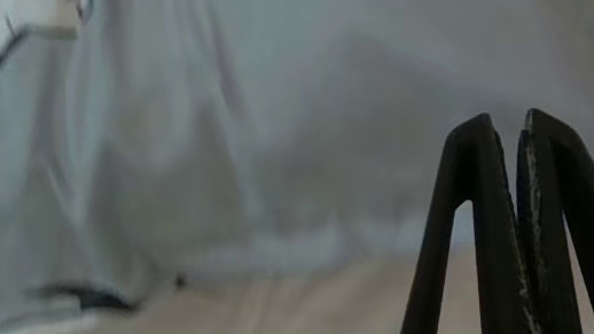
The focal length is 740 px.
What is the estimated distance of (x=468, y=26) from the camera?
24.6 cm

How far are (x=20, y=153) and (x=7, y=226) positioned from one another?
0.03 metres

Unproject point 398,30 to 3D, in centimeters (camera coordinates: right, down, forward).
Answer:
(3.5, -4.6, 25.1)

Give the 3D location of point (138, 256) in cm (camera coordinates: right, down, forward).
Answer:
(-6.1, 3.6, 31.6)

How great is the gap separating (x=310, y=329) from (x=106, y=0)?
0.573 feet

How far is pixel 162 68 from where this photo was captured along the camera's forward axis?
0.944 feet

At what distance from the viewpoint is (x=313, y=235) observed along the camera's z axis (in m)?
0.29

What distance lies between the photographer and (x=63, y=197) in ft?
1.01

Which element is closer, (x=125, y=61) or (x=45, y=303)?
(x=125, y=61)

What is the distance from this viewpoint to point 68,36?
0.988 feet

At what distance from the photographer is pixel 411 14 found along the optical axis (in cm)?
25.1

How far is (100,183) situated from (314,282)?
0.399ft

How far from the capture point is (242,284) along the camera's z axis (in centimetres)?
38.8

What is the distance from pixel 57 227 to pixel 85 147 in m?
0.04

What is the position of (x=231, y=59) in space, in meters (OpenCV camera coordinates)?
(-0.022, -0.039, 0.278)

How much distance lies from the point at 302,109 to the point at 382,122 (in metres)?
0.03

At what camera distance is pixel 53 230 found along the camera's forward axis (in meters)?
0.32

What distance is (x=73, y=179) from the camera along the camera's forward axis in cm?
30.4

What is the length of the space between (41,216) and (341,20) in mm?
143
